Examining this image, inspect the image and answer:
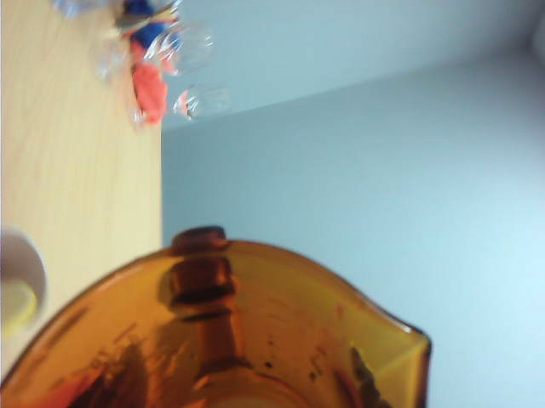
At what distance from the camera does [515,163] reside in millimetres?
2037

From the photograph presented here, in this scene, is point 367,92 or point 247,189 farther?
point 367,92

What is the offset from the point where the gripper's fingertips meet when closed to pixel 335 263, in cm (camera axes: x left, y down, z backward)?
(-29.6, 26.0, -180.4)

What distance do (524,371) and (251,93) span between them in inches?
80.23

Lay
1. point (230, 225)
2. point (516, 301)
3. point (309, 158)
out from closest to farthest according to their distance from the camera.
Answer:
point (516, 301) < point (230, 225) < point (309, 158)

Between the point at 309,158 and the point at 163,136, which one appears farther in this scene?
the point at 163,136

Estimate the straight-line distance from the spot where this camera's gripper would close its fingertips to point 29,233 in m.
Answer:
0.443

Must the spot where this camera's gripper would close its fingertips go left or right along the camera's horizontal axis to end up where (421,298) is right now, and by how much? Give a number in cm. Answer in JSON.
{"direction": "right", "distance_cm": 65.1}

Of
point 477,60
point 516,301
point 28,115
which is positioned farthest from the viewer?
point 477,60

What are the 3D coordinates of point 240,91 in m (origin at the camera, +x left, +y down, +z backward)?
(0.235, -0.713, -2.474)

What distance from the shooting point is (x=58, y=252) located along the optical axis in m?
0.487

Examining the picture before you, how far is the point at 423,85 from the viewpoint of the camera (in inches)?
96.49

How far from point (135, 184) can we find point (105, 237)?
0.576 feet

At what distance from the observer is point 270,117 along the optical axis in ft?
8.310

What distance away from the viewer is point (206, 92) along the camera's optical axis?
2.689 feet

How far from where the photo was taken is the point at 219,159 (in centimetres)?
241.5

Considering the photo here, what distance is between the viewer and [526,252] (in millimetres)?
1767

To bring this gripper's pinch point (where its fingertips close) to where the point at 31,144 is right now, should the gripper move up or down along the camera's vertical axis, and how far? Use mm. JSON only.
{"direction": "up", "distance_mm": 109}

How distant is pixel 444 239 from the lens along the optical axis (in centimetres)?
187.3

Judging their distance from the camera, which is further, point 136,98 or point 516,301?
point 516,301

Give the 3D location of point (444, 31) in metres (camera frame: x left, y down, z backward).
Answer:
(-1.000, -1.032, -2.335)

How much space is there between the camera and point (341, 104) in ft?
8.141

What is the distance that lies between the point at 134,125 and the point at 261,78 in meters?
1.732

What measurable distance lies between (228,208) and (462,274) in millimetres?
1229

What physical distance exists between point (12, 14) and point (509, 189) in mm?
2111

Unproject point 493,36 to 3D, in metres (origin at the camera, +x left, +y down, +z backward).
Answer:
(-1.345, -1.039, -2.418)

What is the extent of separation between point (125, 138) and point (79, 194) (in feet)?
0.732
